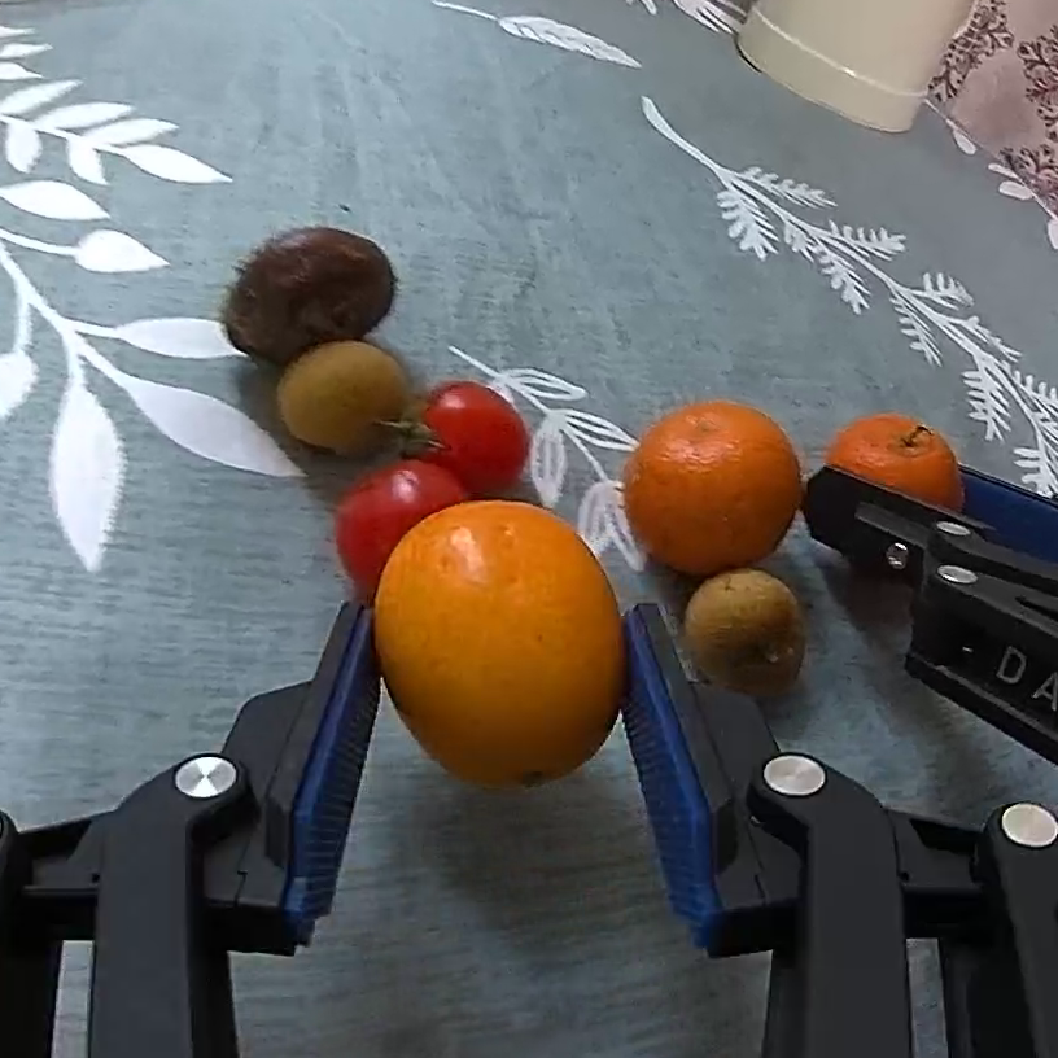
Q1. Pulling the dark brown fruit at x=310, y=289 to centre it in the picture: is the leading edge its right or left side?
A1. right

Q2. Hit the dark brown fruit at x=310, y=289 sideways toward the nearest side edge of the frame. Which way is that, left or right?
A2. left

